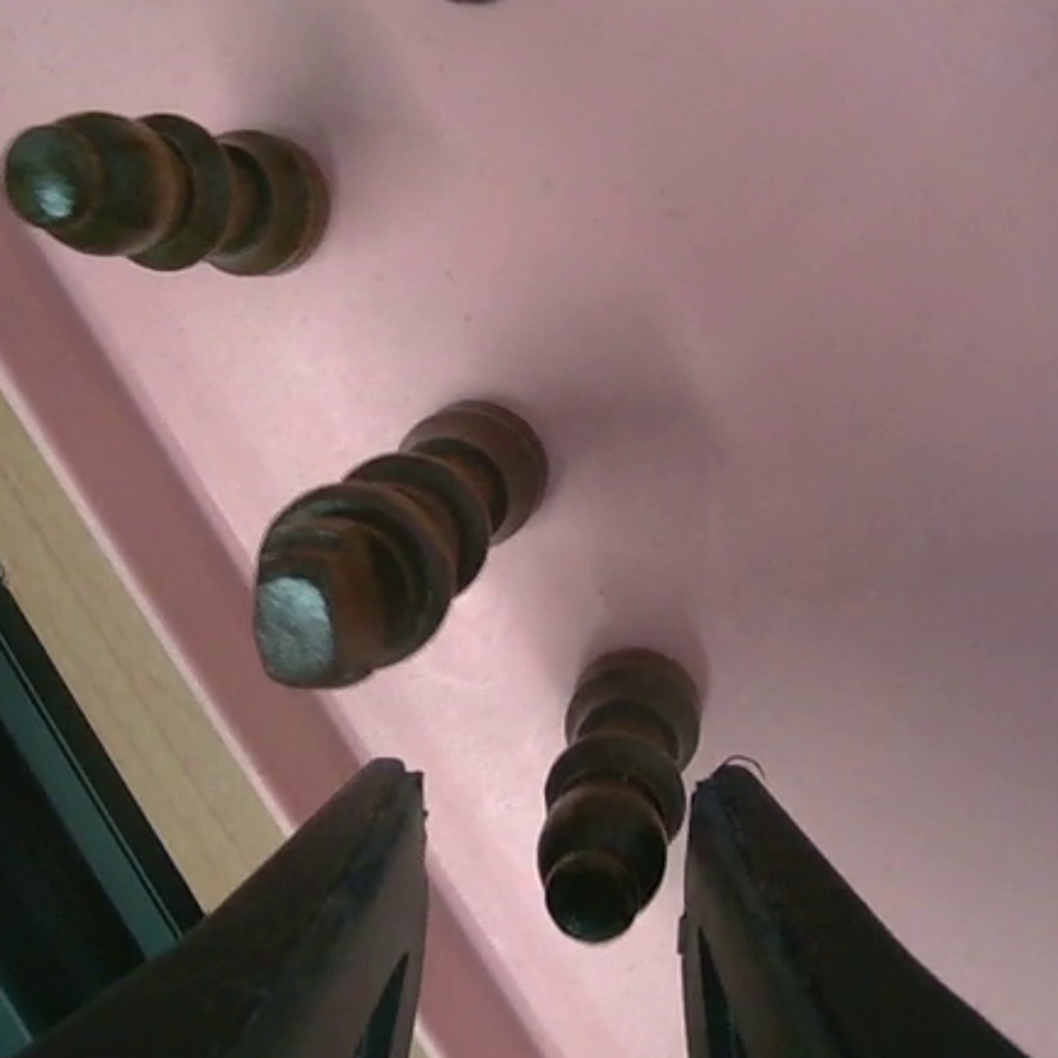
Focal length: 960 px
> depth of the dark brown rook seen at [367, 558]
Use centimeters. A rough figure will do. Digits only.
7
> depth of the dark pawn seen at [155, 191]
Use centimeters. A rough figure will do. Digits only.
8
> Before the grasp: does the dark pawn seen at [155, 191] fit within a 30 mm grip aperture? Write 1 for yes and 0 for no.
1
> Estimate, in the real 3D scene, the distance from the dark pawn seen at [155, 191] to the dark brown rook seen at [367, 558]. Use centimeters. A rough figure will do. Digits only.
4
